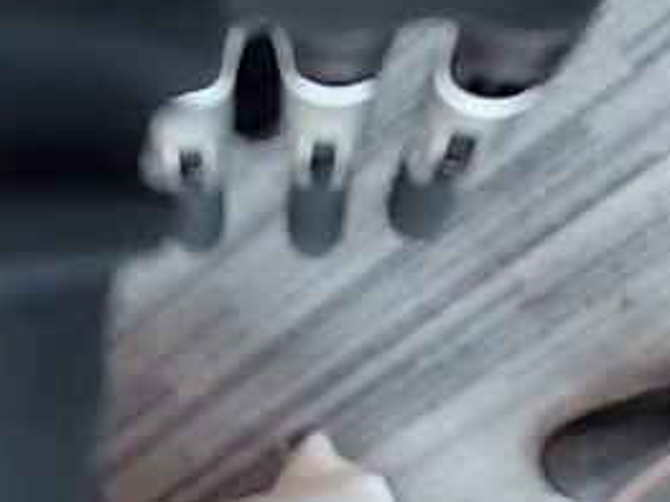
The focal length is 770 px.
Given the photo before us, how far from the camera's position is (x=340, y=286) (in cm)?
59.4

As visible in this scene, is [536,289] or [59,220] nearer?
[59,220]

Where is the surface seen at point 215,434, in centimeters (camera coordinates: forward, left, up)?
(58.5, 9.2, -14.2)

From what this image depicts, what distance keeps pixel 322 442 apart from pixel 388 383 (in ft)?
0.211

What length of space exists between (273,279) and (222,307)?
46 millimetres

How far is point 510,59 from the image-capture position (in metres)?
0.113

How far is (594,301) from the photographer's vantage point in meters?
0.549

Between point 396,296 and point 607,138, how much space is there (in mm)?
167

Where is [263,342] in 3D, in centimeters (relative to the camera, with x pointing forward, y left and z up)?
(59.6, 5.4, -7.0)

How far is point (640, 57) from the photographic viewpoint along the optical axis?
1.908ft

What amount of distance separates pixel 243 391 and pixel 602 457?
254 millimetres

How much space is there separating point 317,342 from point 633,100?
0.847ft

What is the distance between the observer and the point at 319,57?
0.122m

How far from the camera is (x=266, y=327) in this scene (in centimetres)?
59.9

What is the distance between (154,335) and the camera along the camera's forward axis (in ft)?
2.038

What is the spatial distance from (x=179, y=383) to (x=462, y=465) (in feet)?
0.747

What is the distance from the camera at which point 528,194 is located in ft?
1.895

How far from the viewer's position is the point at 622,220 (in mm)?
558

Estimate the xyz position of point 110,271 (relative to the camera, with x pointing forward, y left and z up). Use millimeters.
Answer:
(51, 15, -1)
